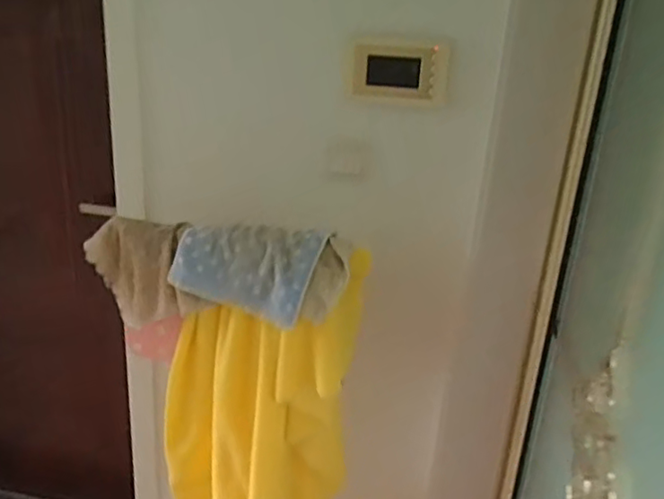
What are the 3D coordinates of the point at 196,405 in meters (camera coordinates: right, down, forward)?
(-0.271, 0.310, 1.231)

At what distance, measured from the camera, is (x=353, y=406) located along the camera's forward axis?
133.8cm

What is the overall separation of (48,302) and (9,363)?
0.264m

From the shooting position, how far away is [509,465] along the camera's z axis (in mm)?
1083

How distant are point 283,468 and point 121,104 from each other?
764mm

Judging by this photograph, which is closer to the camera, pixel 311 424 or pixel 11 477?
pixel 311 424

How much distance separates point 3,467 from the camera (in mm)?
1901

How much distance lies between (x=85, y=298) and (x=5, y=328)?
0.303 m

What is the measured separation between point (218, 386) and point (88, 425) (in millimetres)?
876

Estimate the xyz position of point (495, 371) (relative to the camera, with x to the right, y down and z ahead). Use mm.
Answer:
(304, 226, 1147)

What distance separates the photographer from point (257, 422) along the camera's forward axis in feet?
3.651

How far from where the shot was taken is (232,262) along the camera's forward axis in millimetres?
1039

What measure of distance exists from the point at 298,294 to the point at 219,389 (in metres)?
0.253

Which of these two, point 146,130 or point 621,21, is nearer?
point 621,21

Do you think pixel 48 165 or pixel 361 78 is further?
pixel 48 165

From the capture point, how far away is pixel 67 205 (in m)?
1.566

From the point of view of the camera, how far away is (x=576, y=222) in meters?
0.869

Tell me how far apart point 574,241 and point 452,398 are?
0.483 meters

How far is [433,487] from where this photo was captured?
1.296 metres

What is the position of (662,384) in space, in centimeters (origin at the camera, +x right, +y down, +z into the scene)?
(29.5, 12.0, 55.1)

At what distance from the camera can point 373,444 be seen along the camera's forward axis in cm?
132.8

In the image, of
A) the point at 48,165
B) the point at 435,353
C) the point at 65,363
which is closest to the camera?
the point at 435,353

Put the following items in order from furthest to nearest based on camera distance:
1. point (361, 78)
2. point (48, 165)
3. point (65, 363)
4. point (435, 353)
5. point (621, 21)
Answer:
point (65, 363) > point (48, 165) > point (435, 353) > point (361, 78) > point (621, 21)
